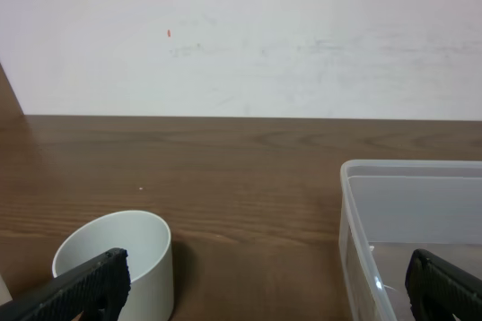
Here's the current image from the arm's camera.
<question>When adding a border on one side to centre the container at (462, 210), which side gets the border, left or right?
Options: right | left</question>
<answer>right</answer>
<question>Swinging the camera right or left: which one points it more at the pale white cup at (131, 229)?
Options: right | left</question>
<answer>left</answer>
<question>Where would you grab the pale white cup at (131, 229), its right or left side, to pull it in toward the middle of the image?
Options: right | left</question>
<answer>right</answer>
